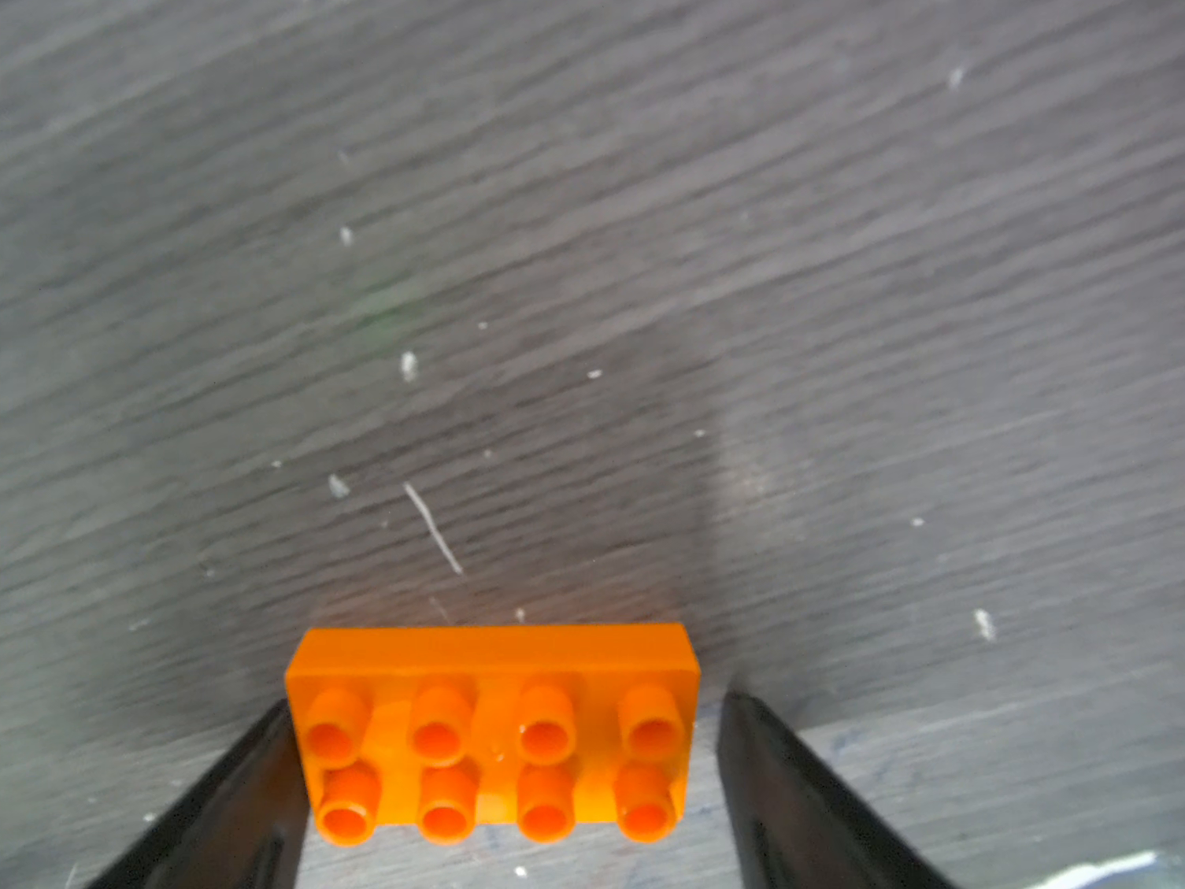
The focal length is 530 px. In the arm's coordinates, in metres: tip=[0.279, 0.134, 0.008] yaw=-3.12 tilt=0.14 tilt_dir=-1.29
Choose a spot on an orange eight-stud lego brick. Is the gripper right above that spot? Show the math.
Orange eight-stud lego brick: pixel (494, 729)
Spot straight below the gripper: (538, 721)
Gap right in the picture ~ -0.007 m
Gap up in the picture ~ 0.010 m
Picture right, in the arm's axes = (cos(yaw), sin(yaw)) = (cos(-3.12), sin(-3.12)) = (-1.000, -0.022)
Picture up, in the arm's axes = (-sin(yaw), cos(yaw)) = (0.022, -1.000)
Move = gap right * picture right + gap up * picture up = -0.007 * (-1.000, -0.022) + 0.010 * (0.022, -1.000) = (0.007, -0.010) m
New position = tip + move = (0.279, 0.134) + (0.007, -0.010) = (0.286, 0.124) m
Length of the move = sqrt(0.007**2 + (-0.010)**2) = 0.012 m
Lined up (within 0.02 m)? 0.012 < 0.02, so yes
